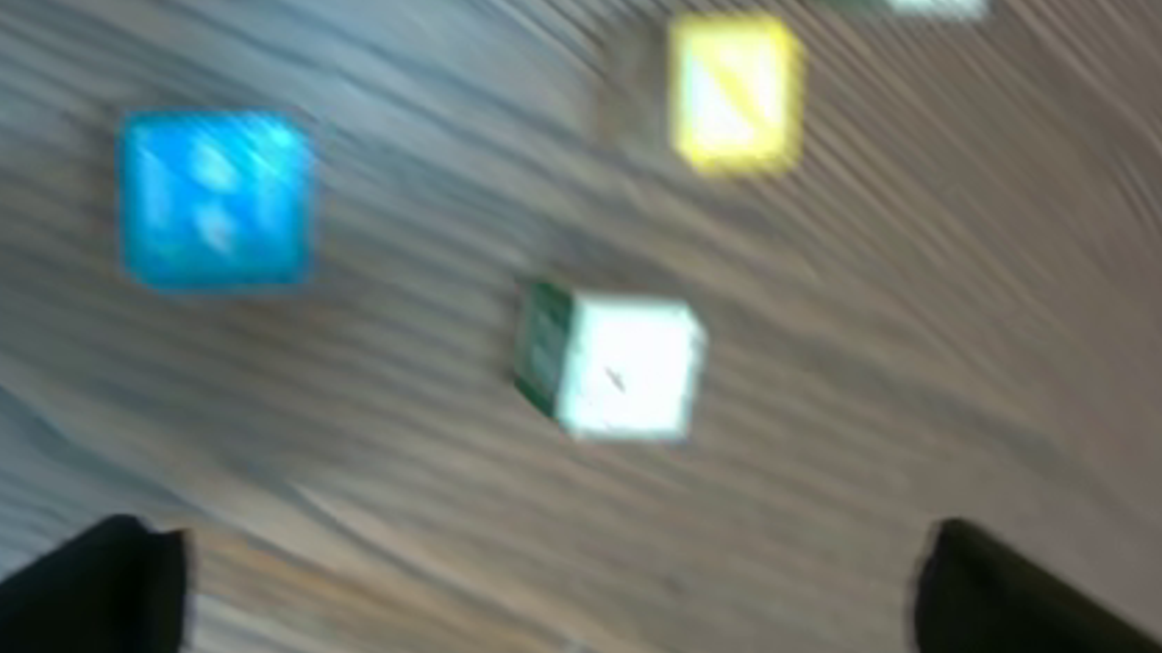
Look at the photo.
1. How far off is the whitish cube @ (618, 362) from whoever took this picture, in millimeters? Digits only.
206
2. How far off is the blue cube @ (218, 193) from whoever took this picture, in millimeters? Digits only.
165
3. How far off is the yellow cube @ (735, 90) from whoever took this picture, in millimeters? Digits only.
202
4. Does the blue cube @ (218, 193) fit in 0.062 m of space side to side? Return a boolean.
True
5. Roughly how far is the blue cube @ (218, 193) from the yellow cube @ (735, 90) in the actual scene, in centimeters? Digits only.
11.3
